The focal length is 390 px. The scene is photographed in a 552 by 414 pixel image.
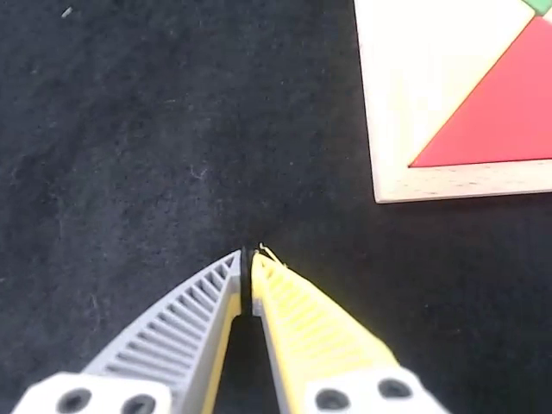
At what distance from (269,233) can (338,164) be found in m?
0.033

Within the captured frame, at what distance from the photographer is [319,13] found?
0.457 feet

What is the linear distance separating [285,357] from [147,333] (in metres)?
0.031

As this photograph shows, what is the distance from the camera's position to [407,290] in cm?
13.0

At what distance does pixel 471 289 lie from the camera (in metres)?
0.130

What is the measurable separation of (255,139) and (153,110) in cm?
3.7

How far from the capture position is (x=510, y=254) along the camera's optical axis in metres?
0.131

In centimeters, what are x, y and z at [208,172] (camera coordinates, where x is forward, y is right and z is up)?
(13.4, -2.0, 1.0)

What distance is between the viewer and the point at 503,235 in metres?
0.131

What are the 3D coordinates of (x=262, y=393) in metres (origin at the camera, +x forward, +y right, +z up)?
(0.125, -0.001, -0.061)

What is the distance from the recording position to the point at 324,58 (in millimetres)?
138

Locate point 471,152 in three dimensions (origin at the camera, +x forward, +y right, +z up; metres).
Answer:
(0.132, 0.069, 0.017)

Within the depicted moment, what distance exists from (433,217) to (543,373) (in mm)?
61

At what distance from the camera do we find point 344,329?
0.090m

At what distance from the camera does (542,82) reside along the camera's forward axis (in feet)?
0.441

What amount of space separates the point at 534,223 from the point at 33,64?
181mm

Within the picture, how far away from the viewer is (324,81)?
0.450ft

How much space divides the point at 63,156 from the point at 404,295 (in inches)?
4.89
